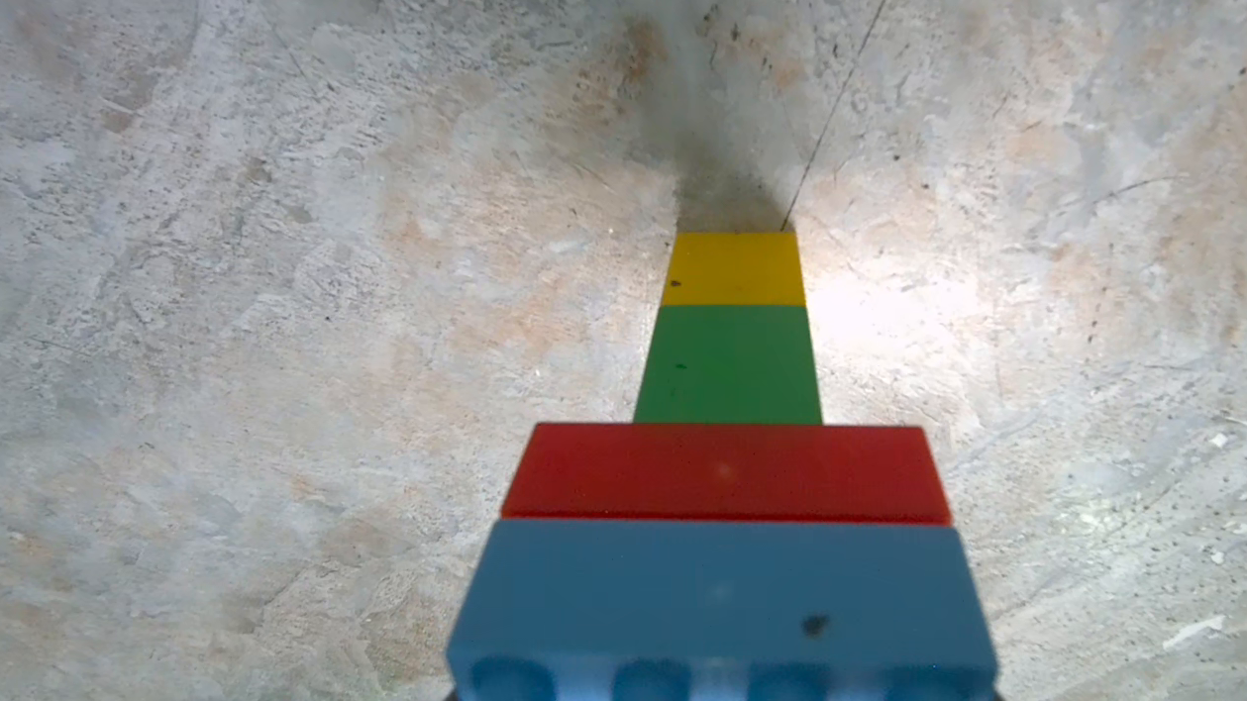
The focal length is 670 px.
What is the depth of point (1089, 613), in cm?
23.8
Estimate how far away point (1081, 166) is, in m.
0.162
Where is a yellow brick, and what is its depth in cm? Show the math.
Position in the image: (725, 267)
Edge pixels: (669, 269), (799, 269)
Apparent size = 799 - 669 = 130 px
Real size ~ 3.1 cm
Distance from the camera = focal length * real size / apparent size = 670 * 3.1 / 130 = 16.0 cm
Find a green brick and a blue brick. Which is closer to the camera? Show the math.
Green brick: at (731, 357), depth ~ 13.1 cm
Blue brick: at (639, 639), depth ~ 7.7 cm
Compare the depths: 7.7 < 13.1
Closer to the camera: blue brick
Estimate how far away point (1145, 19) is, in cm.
14.6
